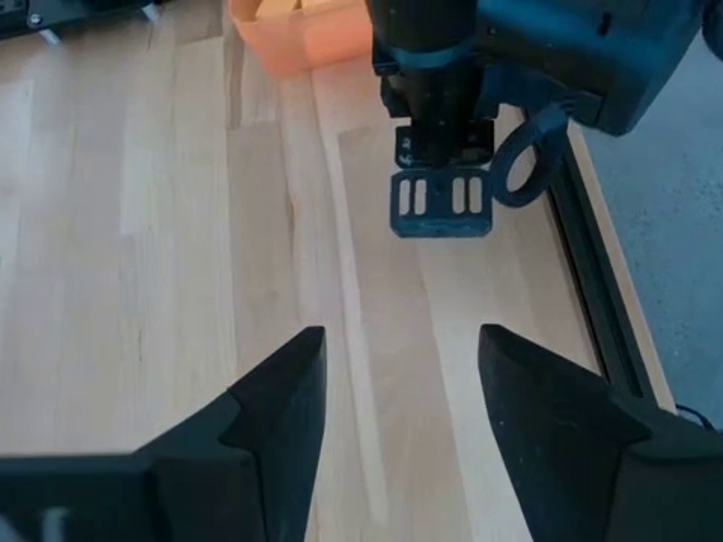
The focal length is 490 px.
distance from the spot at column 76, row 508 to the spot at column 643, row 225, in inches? 53.3 in
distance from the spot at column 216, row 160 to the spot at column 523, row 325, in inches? 10.9 in
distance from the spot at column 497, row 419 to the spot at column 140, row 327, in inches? 13.2 in
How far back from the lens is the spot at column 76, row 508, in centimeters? 3.5 cm
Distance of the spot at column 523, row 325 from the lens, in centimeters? 33.1 cm
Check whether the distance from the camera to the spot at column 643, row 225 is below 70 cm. no
